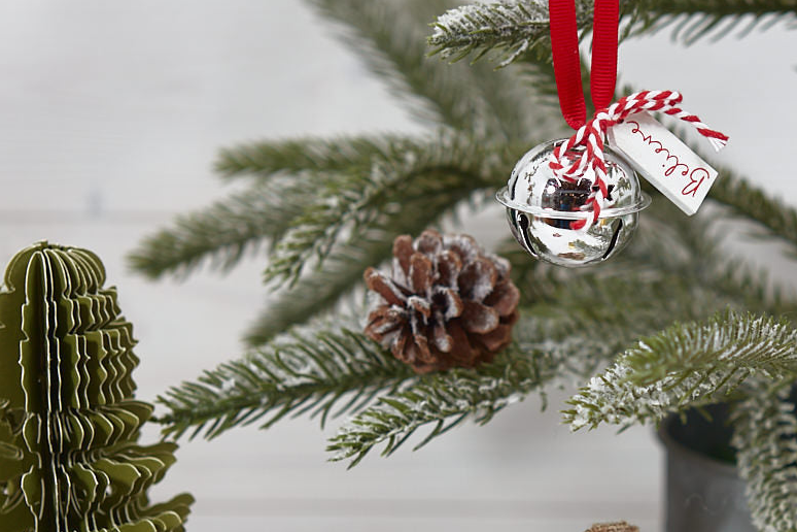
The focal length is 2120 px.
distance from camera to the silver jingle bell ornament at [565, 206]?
I'd say 57.8 centimeters.

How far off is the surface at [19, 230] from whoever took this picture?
Its depth is about 81.5 centimeters.

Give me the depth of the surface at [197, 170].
It's roughly 80.9 centimeters from the lens.

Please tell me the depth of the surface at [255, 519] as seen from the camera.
Maybe 84.6 centimeters.

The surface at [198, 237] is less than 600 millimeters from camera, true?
No

